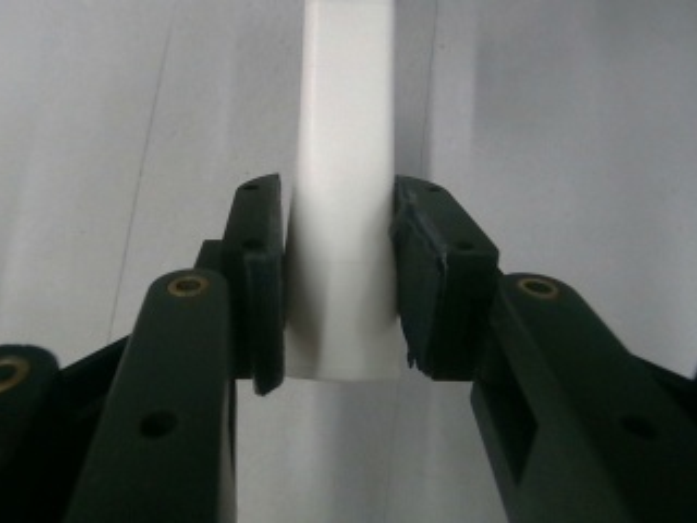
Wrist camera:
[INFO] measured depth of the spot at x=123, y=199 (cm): 15.3
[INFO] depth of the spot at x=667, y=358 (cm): 14.3
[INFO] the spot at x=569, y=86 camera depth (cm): 15.8
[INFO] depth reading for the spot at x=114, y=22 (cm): 16.5
